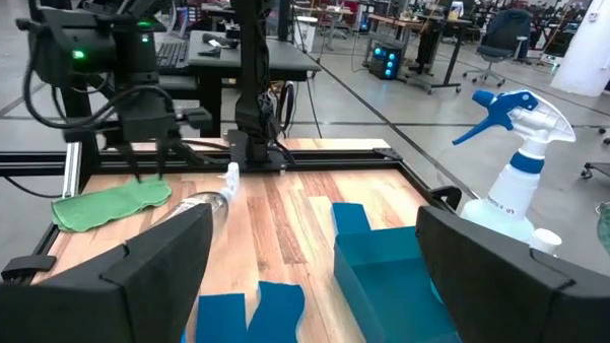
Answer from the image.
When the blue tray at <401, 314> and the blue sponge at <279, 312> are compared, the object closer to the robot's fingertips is the blue sponge.
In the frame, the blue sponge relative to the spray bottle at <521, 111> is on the left.
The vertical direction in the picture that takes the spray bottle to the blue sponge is down.
